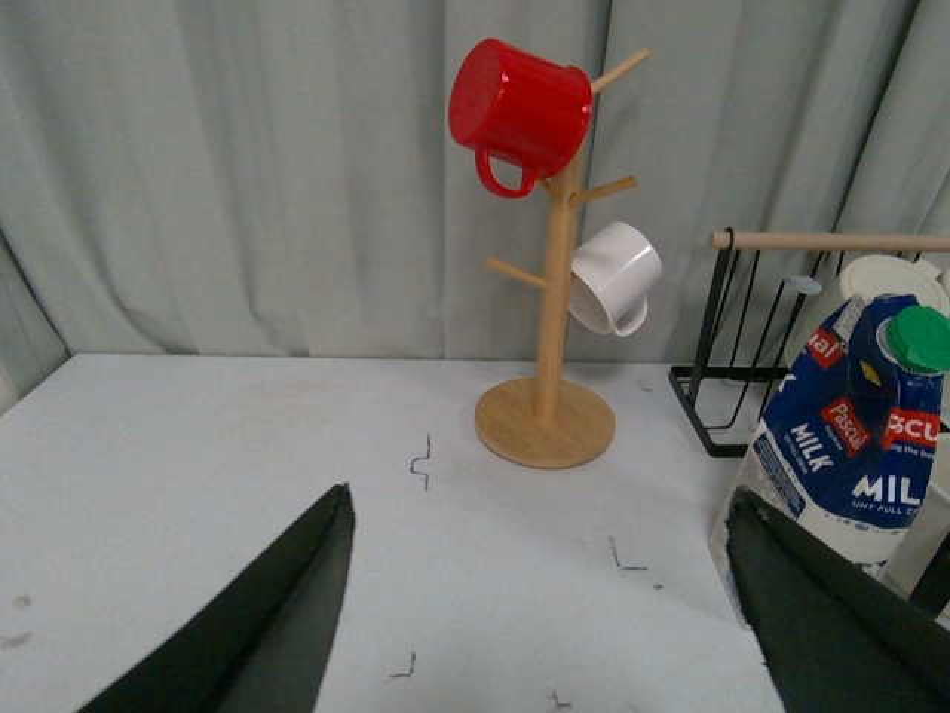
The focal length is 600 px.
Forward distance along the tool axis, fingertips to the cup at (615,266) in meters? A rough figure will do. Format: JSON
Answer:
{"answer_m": 0.37}
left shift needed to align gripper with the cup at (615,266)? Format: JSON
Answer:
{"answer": false}
